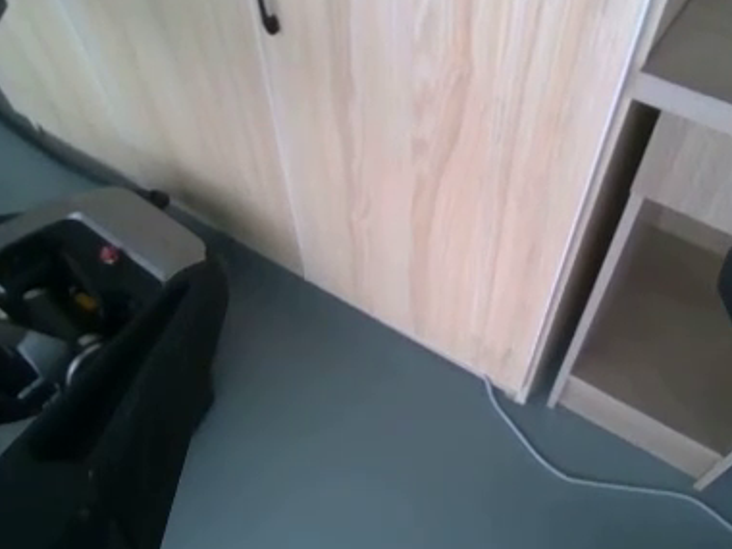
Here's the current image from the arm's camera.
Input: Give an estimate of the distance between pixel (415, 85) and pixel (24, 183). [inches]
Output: 41.7
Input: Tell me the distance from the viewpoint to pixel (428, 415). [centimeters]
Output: 110.8
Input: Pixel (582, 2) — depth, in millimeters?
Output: 536
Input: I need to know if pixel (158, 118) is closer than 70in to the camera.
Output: yep
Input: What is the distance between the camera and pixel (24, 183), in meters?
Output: 1.424
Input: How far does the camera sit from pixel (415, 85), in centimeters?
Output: 70.6
